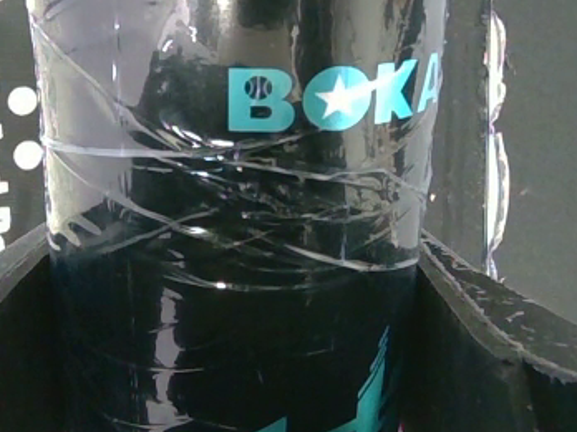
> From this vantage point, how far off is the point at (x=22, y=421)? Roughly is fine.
roughly 10 centimetres
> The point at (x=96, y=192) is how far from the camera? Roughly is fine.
roughly 8 centimetres
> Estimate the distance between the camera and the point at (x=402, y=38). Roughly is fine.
roughly 8 centimetres
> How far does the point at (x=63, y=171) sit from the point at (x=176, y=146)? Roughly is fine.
roughly 2 centimetres
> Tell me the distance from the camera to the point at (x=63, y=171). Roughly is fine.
roughly 9 centimetres
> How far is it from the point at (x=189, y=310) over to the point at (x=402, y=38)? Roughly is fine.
roughly 4 centimetres
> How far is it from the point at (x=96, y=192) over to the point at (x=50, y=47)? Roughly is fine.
roughly 2 centimetres
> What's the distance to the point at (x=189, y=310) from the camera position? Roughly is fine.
roughly 9 centimetres
